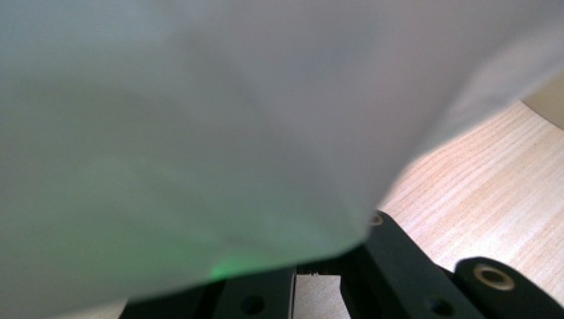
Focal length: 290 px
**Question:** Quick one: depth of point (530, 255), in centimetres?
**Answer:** I'd estimate 12.3 centimetres.

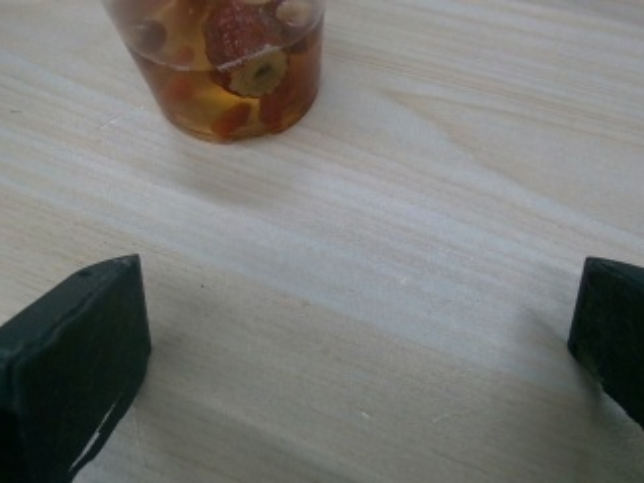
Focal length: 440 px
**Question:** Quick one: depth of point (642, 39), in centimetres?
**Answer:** I'd estimate 14.3 centimetres.

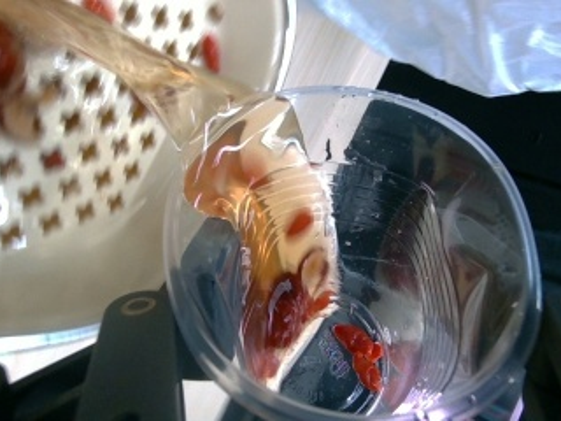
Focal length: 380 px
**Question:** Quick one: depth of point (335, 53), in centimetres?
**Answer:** I'd estimate 43.5 centimetres.

